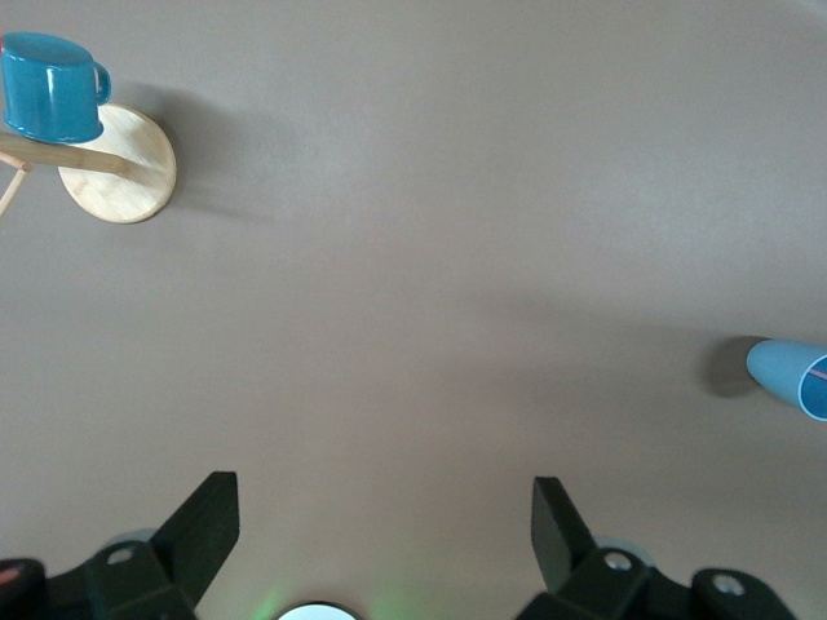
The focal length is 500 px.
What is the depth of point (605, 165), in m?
0.586
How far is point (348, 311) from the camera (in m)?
0.616
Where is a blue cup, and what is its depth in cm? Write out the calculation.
Pixel: (56, 87)
Edges: (56, 38), (56, 142)
Span in pixels = 142 - 38 = 104 px
Actual span: about 8.8 cm
Distance from the camera = focal length * actual span / span in pixels = 500 * 8.8 / 104 = 42.3 cm
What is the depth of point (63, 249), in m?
0.598
